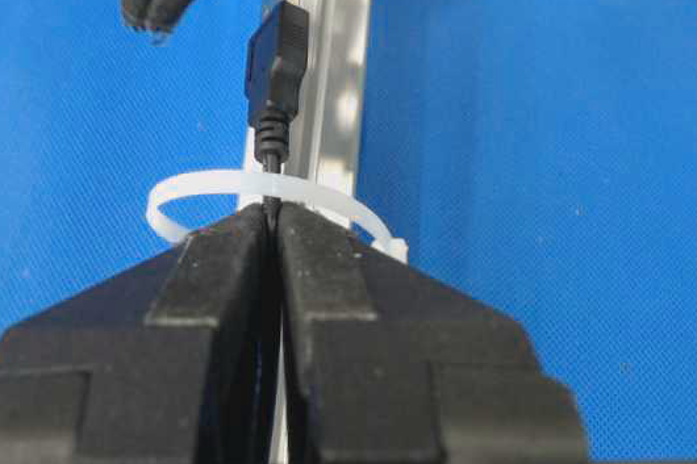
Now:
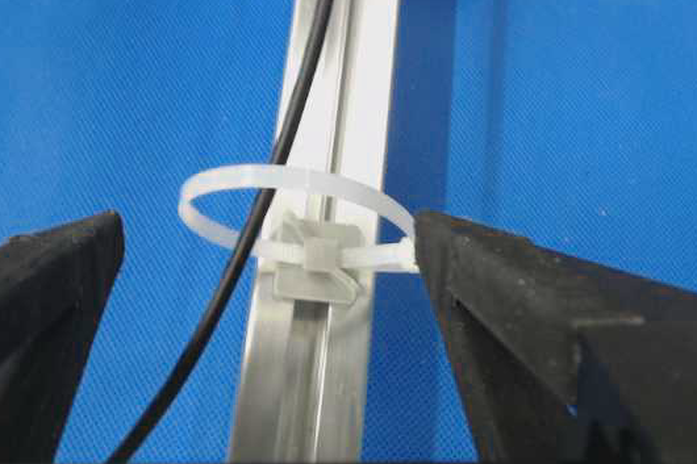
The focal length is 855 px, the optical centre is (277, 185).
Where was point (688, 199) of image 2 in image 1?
[661, 196]
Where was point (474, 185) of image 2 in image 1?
[448, 187]
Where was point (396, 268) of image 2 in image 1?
hidden
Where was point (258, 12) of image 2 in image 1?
[231, 18]
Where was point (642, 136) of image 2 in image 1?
[615, 134]
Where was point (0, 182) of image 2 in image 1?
out of view
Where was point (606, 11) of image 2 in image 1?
[578, 11]
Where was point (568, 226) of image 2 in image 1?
[543, 226]
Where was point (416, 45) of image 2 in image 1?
[389, 48]
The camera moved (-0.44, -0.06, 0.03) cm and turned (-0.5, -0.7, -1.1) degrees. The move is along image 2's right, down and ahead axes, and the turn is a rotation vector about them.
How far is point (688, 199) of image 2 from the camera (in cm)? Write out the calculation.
Same point in image 1: (661, 196)
Lens distortion: small
With the camera's turn undone = (661, 196) rotated by (0.5, 0.7, 1.1) degrees = (673, 196)
Shift in x = 673 - 688 = -15 px
Pixels from centre = 673 - 277 = 396 px
Depth = (focal length * move right - pixels from centre * move ahead) / shift = (855 * (-0.44) - 396 * 0.03) / (-15) = (-376.2 - 11.88) / (-15) = -388.08 / (-15) = 25.9 cm
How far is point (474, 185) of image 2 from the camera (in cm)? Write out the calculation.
Same point in image 1: (448, 187)
Lens distortion: small
With the camera's turn undone = (448, 187) rotated by (0.5, 0.7, 1.1) degrees = (459, 183)
Shift in x = 459 - 474 = -15 px
Pixels from centre = 459 - 277 = 182 px
Depth = (focal length * move right - pixels from centre * move ahead) / shift = (855 * (-0.44) - 182 * 0.03) / (-15) = (-376.2 - 5.46) / (-15) = -381.66 / (-15) = 25.4 cm
